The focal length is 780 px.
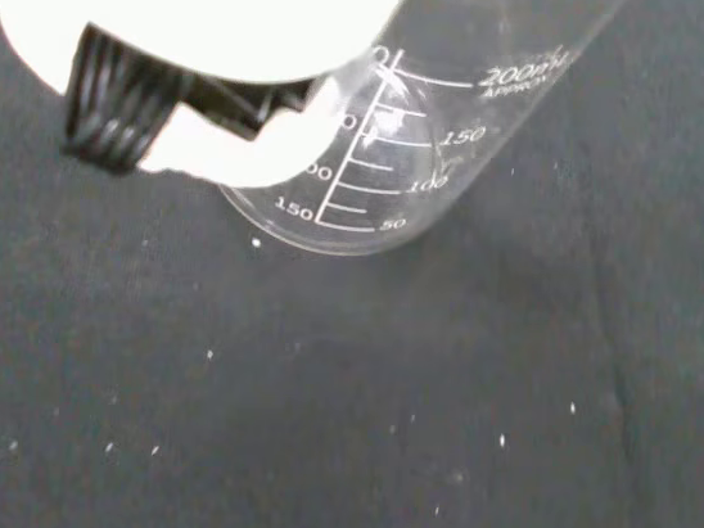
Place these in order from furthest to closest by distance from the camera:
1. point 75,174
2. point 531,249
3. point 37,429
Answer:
1. point 531,249
2. point 75,174
3. point 37,429

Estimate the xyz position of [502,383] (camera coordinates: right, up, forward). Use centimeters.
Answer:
(3.5, -2.8, 18.0)

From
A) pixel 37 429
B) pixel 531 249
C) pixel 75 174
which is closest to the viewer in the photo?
pixel 37 429

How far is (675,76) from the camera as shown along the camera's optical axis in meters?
0.248

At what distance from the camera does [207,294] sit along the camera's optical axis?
16.5 cm

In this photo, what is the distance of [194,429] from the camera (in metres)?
0.152

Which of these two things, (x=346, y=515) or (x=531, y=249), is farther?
(x=531, y=249)

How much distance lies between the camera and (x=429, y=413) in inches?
6.71

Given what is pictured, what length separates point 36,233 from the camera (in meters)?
0.159

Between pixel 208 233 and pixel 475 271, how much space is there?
6.5cm

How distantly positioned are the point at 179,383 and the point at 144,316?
1.5 centimetres

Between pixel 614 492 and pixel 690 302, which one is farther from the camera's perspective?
pixel 690 302

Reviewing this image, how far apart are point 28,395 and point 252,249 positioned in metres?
0.054

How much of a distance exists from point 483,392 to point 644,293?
0.059m

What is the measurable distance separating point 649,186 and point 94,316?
0.155m

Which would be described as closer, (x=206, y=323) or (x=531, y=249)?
(x=206, y=323)

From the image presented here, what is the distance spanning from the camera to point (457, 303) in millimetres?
185

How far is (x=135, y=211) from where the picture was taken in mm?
168

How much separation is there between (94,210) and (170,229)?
0.015 meters

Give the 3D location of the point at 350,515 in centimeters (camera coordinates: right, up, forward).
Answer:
(0.0, -5.0, 15.5)

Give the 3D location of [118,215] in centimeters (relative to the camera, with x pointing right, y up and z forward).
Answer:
(-4.9, 1.0, 16.6)

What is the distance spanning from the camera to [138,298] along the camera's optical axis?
0.160 meters

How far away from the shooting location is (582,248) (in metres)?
0.205
